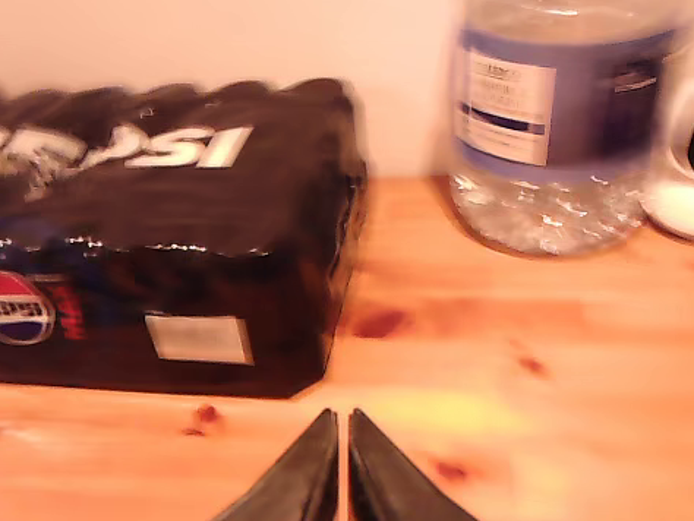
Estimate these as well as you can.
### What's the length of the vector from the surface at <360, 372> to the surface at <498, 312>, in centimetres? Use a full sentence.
In the real scene, the surface at <360, 372> and the surface at <498, 312> are separated by 11.5 centimetres, point to point.

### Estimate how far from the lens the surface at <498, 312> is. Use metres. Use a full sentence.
The range from the camera to the surface at <498, 312> is 0.491 metres.

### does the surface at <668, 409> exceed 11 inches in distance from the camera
Yes

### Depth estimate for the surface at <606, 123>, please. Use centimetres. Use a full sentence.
The distance between the lens and the surface at <606, 123> is 45.6 centimetres.

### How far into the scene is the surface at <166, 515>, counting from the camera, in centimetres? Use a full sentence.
From the lens, the surface at <166, 515> is about 37.8 centimetres away.

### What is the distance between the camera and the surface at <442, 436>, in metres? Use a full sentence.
Seen from the camera, the surface at <442, 436> lies at a depth of 0.403 metres.

